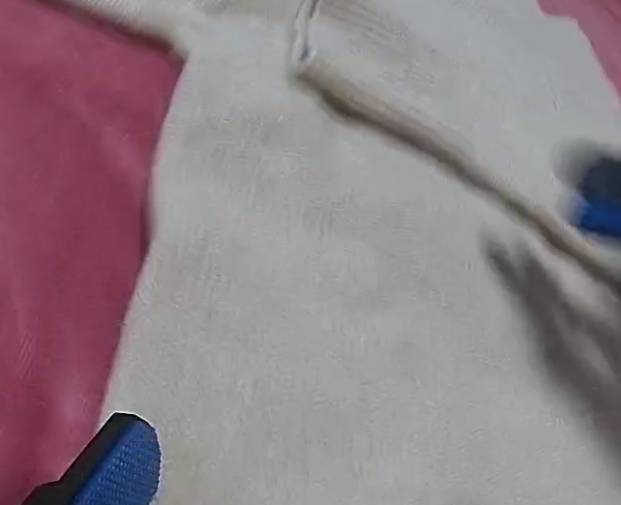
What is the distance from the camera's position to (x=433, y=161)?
28.5 centimetres

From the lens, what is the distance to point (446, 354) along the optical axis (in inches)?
8.66

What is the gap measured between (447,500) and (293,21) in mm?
224

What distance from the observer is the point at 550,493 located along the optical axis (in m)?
0.205

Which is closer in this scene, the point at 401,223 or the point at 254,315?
the point at 254,315

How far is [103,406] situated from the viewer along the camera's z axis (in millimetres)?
153

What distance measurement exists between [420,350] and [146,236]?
0.342ft

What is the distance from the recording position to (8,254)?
0.541 feet

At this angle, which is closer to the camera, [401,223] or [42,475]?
[42,475]

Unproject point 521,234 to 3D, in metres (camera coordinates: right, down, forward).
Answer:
(0.106, -0.009, 0.289)

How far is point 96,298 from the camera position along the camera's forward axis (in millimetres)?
173

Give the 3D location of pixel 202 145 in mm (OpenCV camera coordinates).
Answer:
(-40, -38, 215)

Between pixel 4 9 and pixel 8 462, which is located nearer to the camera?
pixel 8 462

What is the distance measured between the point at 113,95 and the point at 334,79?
9.8 cm

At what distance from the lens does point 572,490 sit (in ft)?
0.688

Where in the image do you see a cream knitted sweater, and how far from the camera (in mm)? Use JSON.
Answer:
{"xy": [369, 268], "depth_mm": 224}

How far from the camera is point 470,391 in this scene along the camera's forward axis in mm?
216

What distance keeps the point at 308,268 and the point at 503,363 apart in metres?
0.091
